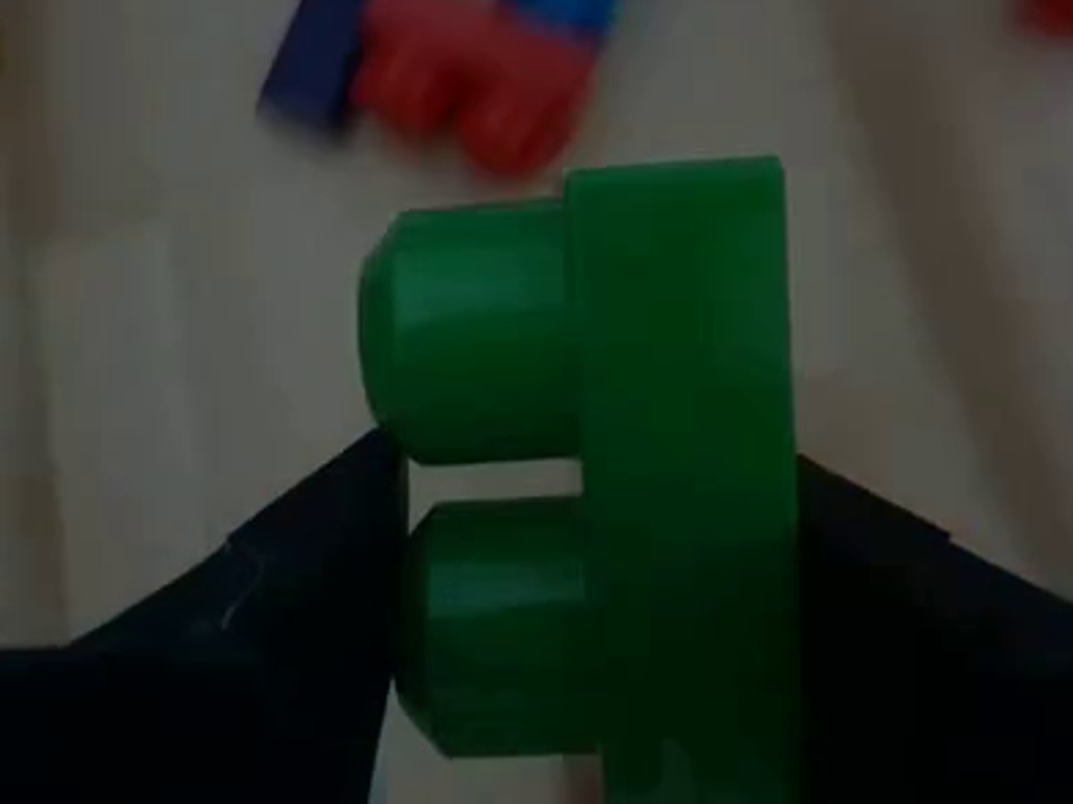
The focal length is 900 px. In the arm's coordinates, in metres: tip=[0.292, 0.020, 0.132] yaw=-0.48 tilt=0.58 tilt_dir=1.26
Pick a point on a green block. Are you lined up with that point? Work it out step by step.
Green block: at (574, 322)
Spot straight below the gripper: (569, 468)
Error right in the picture ≈ 0.002 m
Error up in the picture ≈ 0.012 m
Picture right, in the arm's axes = (cos(yaw), sin(yaw)) = (cos(-0.48), sin(-0.48)) = (0.887, -0.462)
Picture up, in the arm's axes = (-sin(yaw), cos(yaw)) = (0.462, 0.887)
Move = error right × picture right + error up × picture up = 0.002 × (0.887, -0.462) + 0.012 × (0.462, 0.887) = (0.007, 0.010) m
New position = tip + move = (0.292, 0.020) + (0.007, 0.010) = (0.299, 0.030) m
Distance to move = √(0.007² + 0.010²) = 0.012 m
Lined up (within 0.02 m)? 0.012 < 0.02, so yes
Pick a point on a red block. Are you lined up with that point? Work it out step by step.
Red block: at (465, 64)
Spot straight below the gripper: (569, 468)
Error right in the picture ≈ -0.028 m
Error up in the picture ≈ 0.112 m
Picture right, in the arm's axes = (cos(yaw), sin(yaw)) = (cos(-0.48), sin(-0.48)) = (0.887, -0.462)
Picture up, in the arm's axes = (-sin(yaw), cos(yaw)) = (0.462, 0.887)
Move = error right × picture right + error up × picture up = -0.028 × (0.887, -0.462) + 0.112 × (0.462, 0.887) = (0.027, 0.112) m
New position = tip + move = (0.292, 0.020) + (0.027, 0.112) = (0.319, 0.132) m
Distance to move = √(0.027² + 0.112²) = 0.115 m
Lined up (within 0.02 m)? 0.115 ≥ 0.02, so no
